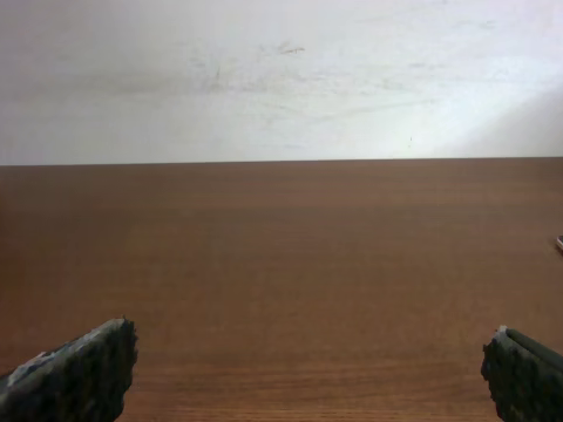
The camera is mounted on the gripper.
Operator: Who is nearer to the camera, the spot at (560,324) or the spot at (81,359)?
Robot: The spot at (81,359) is nearer the lens.
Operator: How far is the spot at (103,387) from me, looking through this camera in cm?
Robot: About 8.7cm.
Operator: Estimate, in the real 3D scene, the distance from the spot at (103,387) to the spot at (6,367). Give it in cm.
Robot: About 29.8cm.
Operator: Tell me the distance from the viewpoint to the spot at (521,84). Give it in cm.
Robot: About 52.6cm.
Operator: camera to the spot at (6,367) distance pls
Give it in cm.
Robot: Estimated at 31.5cm.
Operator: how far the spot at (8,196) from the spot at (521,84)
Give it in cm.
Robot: My estimate is 76.5cm.
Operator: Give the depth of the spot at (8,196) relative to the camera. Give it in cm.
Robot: 58.6cm, roughly.
